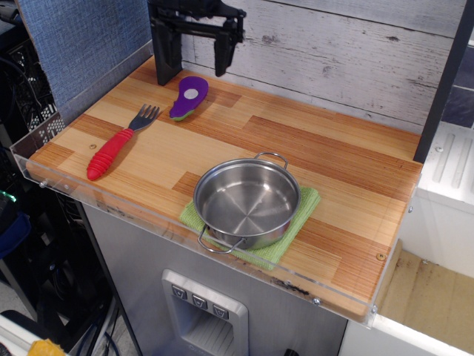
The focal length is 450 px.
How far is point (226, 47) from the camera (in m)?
0.45
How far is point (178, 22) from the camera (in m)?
0.46
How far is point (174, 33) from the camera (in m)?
0.47
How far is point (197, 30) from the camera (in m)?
0.46
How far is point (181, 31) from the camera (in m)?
0.46
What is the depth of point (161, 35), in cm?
46.3
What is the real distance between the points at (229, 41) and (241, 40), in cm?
1.2
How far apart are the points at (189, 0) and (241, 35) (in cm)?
6.0
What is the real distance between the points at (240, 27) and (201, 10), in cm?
4.1
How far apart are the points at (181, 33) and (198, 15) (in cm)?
3.4
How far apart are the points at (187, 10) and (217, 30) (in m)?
0.04
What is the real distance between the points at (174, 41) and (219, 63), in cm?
5.7
